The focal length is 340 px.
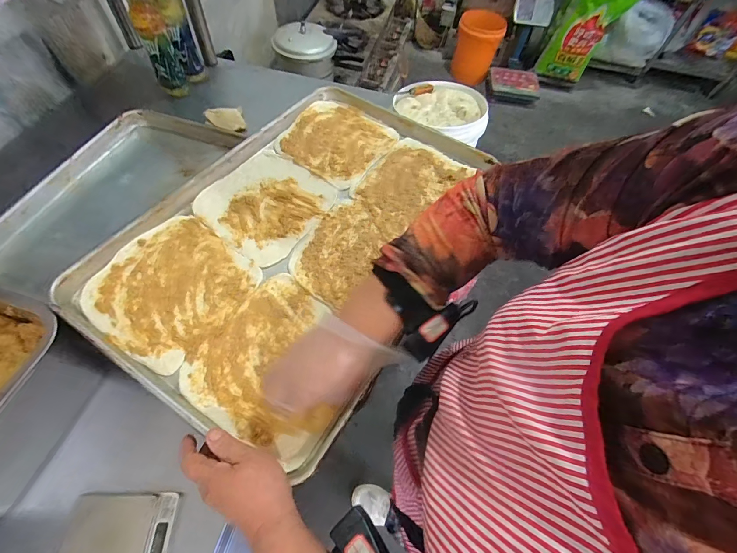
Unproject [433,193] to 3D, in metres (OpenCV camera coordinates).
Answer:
(0.113, -0.145, 0.586)

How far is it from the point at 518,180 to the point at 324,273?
28.2 cm

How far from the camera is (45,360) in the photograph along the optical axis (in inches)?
17.18

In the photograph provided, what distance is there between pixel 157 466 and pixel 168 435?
41mm

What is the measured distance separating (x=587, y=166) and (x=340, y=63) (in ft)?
5.91

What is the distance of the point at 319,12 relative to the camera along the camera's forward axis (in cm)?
200.0

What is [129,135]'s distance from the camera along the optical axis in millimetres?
647

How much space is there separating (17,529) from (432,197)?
75.1 cm

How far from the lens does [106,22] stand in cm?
92.7

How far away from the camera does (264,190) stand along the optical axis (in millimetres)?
561

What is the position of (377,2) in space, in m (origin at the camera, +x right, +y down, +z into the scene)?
(0.064, -1.861, 2.284)

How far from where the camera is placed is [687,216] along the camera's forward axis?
0.19m

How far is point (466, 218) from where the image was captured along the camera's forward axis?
32.9 cm

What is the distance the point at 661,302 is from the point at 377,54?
2361mm

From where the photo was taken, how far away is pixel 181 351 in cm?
41.1

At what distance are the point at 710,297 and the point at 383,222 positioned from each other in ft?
1.35

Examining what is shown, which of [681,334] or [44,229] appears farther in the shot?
[44,229]

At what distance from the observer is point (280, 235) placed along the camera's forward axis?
51.4 centimetres

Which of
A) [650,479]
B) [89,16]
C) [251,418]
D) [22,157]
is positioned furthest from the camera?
[89,16]

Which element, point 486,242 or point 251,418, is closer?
point 486,242

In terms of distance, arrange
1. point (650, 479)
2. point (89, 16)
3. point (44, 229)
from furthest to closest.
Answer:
1. point (89, 16)
2. point (44, 229)
3. point (650, 479)

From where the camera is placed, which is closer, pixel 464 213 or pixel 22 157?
pixel 464 213

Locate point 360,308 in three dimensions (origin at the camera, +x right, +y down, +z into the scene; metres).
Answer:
(-0.008, 0.033, 0.343)
